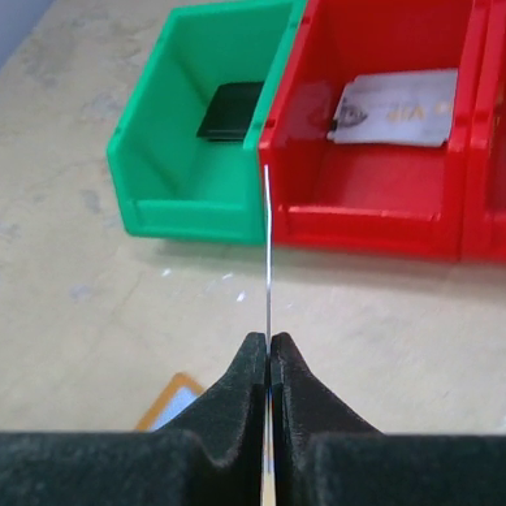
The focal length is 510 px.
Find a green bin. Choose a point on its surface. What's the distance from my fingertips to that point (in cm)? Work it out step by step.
Where the fingertips would meet: pixel (268, 344), depth ≈ 15.0 cm
Green bin: pixel (187, 186), depth ≈ 42.4 cm
Ahead = object depth − fingertip depth = 42.4 − 15.0 = 27.4 cm
Right of the fingertips ≈ -6.9 cm
Down from the fingertips ≈ -10.2 cm
Total distance = √(ahead² + right² + down²) = √(27.4² + (-6.9)² + (-10.2)²) = 30.0 cm
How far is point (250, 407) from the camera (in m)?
0.090
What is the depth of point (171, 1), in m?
0.559
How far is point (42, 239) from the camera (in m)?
0.465
